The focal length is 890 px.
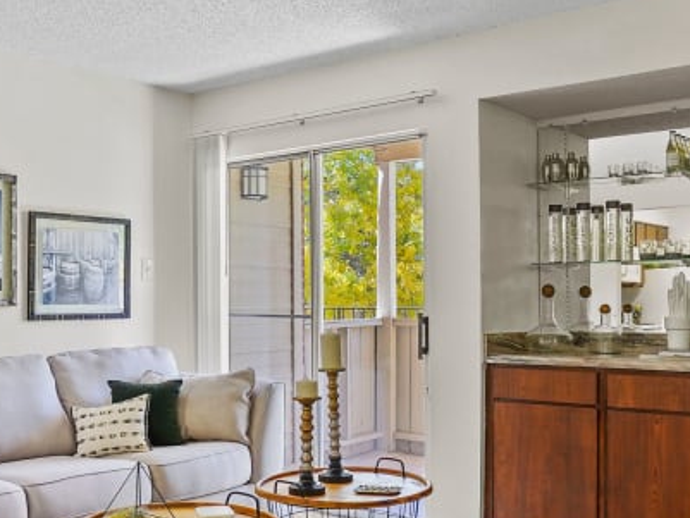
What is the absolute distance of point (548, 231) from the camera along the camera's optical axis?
197 inches

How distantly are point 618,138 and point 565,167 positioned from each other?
0.99 ft

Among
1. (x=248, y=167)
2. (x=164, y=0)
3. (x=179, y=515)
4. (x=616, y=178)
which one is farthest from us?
(x=248, y=167)

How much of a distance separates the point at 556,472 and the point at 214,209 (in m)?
2.64

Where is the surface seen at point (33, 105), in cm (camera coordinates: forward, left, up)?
(479, 171, 84)

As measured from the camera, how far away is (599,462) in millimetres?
4179

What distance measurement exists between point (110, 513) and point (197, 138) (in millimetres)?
3472

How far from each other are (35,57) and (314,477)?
2.92 metres

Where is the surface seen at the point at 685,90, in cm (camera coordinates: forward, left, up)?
(445, -159, 79)

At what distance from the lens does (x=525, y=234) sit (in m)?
4.92

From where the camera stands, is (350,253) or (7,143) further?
(350,253)

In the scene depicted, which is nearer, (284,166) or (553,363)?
(553,363)

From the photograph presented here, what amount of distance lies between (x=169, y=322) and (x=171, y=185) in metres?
0.87

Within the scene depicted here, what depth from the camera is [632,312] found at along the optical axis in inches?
186

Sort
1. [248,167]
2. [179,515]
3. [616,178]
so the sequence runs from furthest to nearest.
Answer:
[248,167] > [616,178] > [179,515]

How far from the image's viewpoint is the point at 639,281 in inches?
185

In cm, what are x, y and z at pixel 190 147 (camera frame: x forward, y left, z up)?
(572, 101, 72)

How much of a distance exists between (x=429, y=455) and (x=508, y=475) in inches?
17.0

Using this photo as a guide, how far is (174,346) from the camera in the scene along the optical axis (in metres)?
5.52

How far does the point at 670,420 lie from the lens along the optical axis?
4.02 metres

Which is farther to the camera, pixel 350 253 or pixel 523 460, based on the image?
pixel 350 253

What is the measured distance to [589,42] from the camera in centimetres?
428

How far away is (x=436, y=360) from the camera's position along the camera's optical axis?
4.65m
